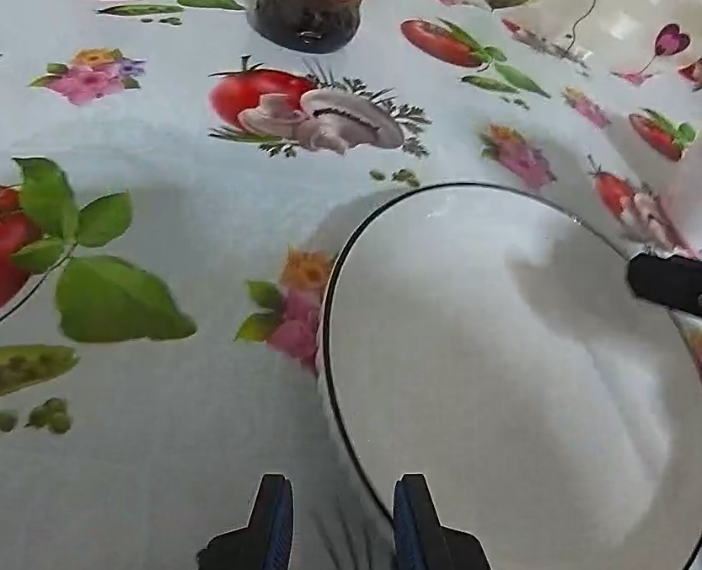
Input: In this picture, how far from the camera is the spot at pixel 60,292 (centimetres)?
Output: 15.9
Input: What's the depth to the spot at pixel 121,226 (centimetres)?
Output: 18.1
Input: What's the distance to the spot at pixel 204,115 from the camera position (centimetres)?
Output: 23.1
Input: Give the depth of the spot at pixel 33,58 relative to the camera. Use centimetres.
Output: 22.4
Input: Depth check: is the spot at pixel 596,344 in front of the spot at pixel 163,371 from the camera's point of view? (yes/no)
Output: No
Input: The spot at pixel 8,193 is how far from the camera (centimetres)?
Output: 17.3
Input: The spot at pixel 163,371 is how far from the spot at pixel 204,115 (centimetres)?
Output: 13.2
